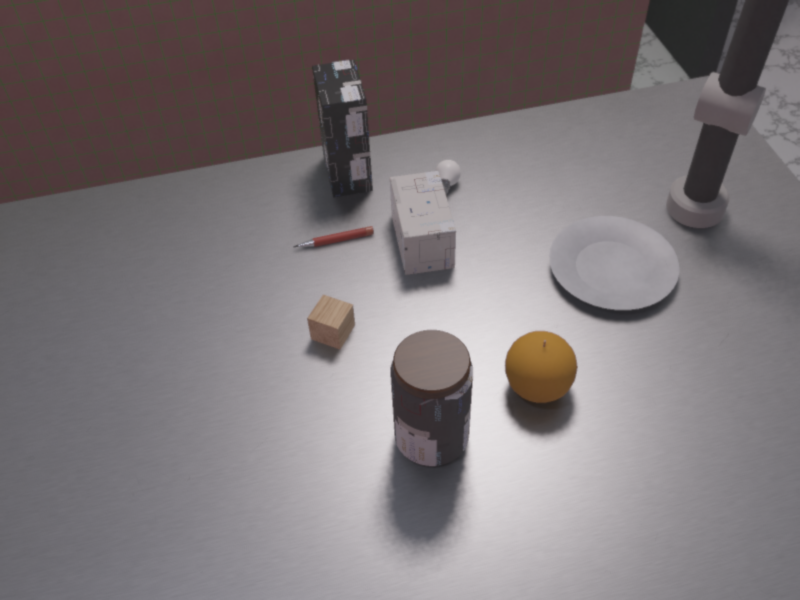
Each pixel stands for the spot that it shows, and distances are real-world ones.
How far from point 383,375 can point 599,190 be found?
44.6 centimetres

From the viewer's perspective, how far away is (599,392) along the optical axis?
0.989 metres

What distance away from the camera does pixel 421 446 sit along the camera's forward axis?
89.8cm

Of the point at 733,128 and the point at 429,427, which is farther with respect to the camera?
the point at 733,128

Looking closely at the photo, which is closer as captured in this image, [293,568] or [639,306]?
[293,568]

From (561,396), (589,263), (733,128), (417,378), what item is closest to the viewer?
(417,378)

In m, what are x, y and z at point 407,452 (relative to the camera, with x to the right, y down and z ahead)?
(0.008, 0.169, 0.924)

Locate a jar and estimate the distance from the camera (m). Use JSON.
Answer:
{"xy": [431, 396], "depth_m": 0.827}

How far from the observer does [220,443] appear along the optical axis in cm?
96.0

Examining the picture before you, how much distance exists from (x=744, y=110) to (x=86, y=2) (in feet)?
3.222

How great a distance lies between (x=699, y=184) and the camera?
1120 millimetres

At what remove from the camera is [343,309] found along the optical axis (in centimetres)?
102.8

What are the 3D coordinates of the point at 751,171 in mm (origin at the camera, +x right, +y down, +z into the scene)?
(518, -189, 1231)

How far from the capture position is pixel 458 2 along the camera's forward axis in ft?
4.806

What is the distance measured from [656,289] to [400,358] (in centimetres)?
40.5

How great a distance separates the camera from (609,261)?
111.8 cm

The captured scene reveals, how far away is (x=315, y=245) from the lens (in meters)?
1.151

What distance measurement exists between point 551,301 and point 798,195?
0.419 m
